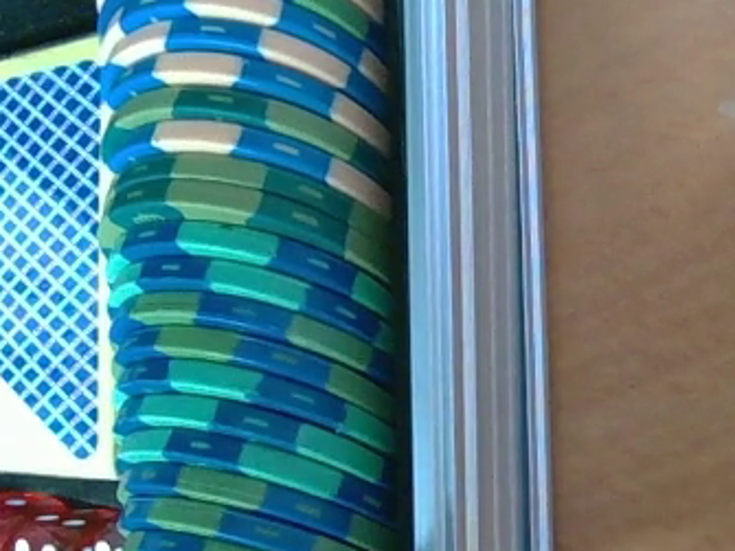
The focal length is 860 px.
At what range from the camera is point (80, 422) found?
4.95 inches

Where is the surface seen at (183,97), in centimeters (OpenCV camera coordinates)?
(-2.0, -1.9, 9.6)

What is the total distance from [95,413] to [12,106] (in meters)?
0.049

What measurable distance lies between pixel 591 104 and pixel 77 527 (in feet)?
0.303

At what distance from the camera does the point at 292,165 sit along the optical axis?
94 mm

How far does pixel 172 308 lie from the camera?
92 mm

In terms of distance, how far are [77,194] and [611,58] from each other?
0.252 ft

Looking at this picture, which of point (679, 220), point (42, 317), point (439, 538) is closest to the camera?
point (439, 538)

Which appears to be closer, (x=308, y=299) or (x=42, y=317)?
(x=308, y=299)

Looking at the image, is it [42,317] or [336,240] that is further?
[42,317]

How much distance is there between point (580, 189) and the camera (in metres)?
0.114

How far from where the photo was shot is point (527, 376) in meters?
0.101

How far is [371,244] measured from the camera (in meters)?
0.096

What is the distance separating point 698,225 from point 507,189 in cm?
2.8

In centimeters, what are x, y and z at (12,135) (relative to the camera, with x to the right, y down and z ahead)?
(-5.3, -2.1, 13.6)

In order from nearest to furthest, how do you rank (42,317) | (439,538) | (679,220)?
(439,538)
(679,220)
(42,317)

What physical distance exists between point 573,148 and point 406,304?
37 millimetres

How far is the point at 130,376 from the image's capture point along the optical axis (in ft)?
0.309

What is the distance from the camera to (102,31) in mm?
106

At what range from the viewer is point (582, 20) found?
0.116 m

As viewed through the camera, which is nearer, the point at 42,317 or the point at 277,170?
the point at 277,170

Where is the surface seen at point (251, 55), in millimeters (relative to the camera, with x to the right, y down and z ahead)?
(-12, -23, 96)
